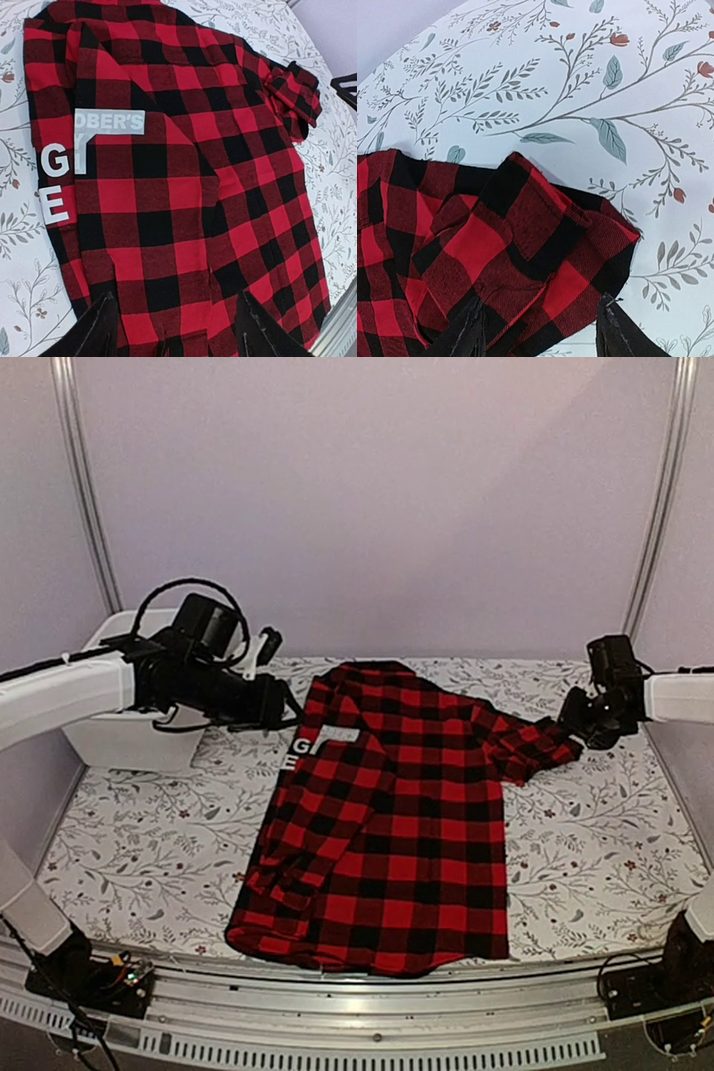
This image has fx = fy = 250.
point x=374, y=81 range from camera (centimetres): 28.2
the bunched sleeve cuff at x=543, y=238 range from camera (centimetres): 14.2
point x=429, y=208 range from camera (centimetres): 19.6
